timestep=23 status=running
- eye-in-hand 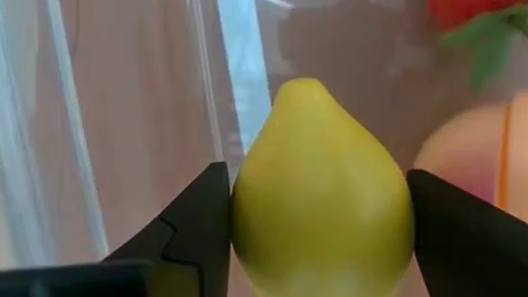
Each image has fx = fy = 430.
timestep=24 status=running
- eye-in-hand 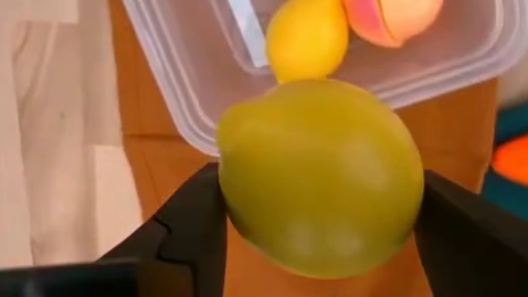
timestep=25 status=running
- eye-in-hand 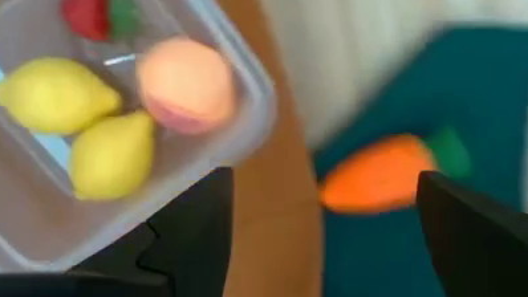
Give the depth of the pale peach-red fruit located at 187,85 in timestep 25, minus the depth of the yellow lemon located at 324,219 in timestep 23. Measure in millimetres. 142 millimeters
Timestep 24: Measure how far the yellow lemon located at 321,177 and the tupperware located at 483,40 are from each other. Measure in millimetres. 158 millimeters
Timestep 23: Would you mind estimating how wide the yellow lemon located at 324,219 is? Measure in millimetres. 43 millimeters
